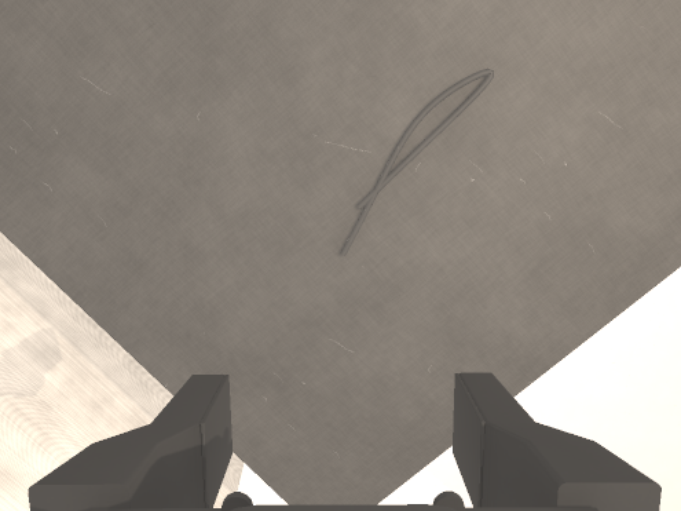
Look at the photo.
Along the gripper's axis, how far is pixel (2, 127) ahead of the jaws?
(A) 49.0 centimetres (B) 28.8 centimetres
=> B
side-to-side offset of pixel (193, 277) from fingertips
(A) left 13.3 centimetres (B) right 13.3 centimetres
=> A
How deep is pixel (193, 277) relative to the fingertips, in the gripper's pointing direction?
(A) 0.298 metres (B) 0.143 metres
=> A
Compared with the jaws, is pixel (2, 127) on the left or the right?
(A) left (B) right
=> A
